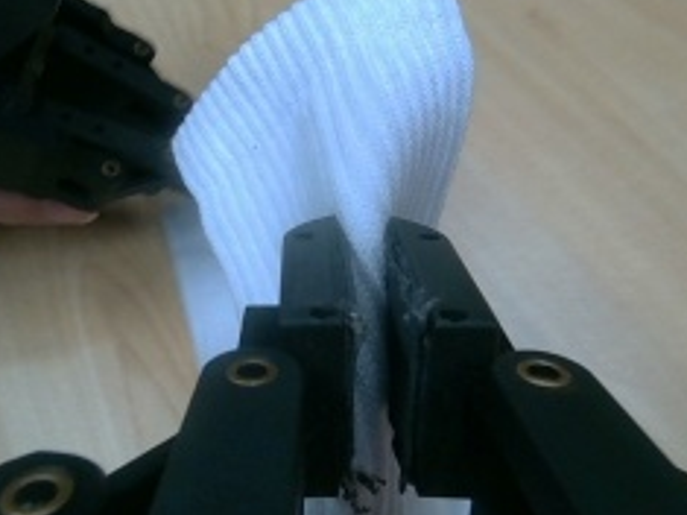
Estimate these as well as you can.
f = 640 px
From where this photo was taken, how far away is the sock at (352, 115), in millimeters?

108 millimeters.

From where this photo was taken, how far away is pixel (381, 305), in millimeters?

96 millimeters.

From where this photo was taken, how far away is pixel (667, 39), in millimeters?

283 millimeters.

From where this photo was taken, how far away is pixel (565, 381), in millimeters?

71 millimeters.

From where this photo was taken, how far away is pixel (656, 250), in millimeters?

229 millimeters.

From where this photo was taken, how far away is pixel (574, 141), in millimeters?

256 millimeters.

